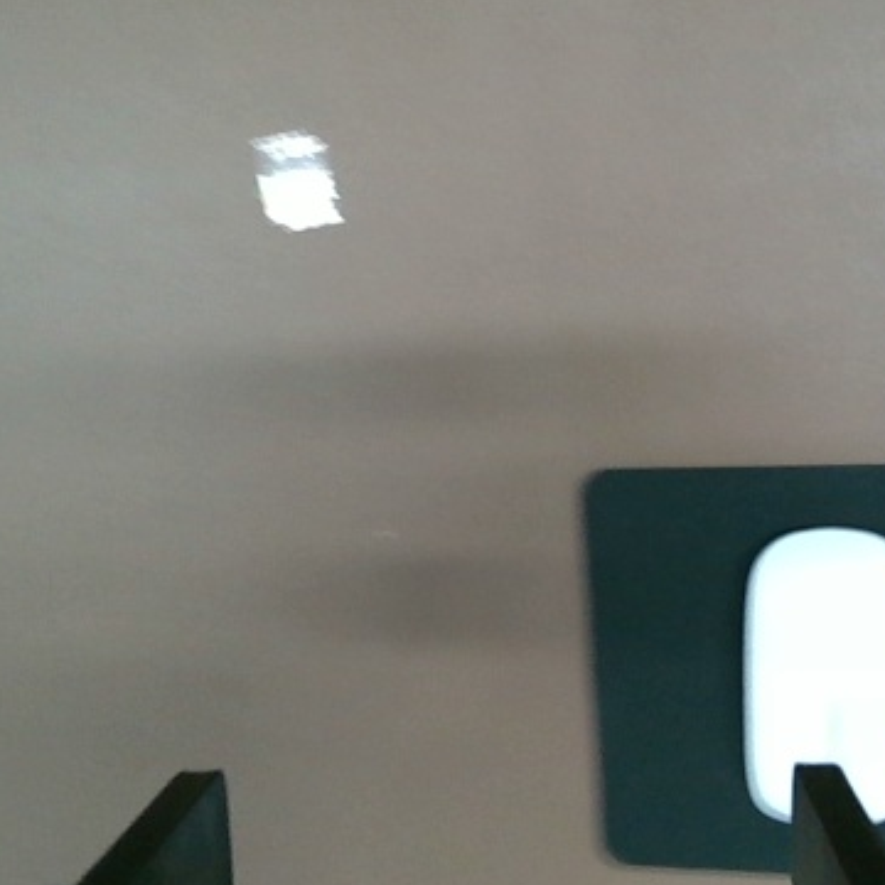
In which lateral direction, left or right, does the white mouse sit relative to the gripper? right
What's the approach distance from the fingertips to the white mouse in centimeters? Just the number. 17.1
